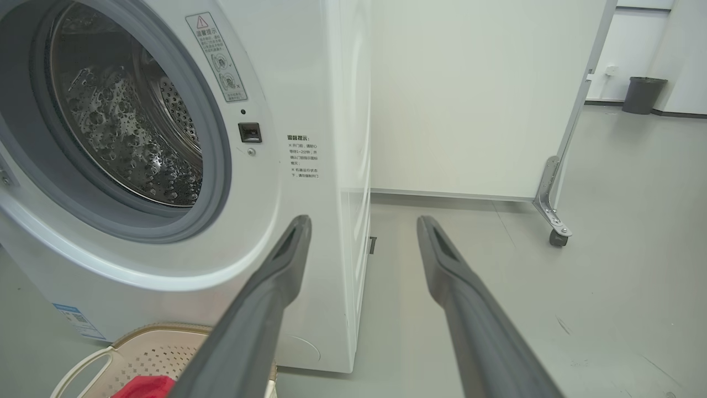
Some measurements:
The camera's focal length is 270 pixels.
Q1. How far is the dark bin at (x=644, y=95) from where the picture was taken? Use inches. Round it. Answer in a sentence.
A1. The dark bin at (x=644, y=95) sits 83 inches from the camera.

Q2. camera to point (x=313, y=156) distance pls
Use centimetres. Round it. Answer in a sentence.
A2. Point (x=313, y=156) appears at a camera distance of 26 centimetres.

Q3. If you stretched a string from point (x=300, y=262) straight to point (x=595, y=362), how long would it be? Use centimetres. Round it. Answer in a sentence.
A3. The actual distance between point (x=300, y=262) and point (x=595, y=362) is close to 71 centimetres.

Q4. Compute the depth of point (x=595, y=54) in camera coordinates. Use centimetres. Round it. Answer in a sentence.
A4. From where the picture was taken, point (x=595, y=54) is about 65 centimetres away.

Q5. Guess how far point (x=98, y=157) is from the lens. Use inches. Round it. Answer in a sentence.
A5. The camera is separated from point (x=98, y=157) by 17 inches.

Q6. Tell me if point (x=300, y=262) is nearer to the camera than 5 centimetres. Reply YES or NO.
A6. NO

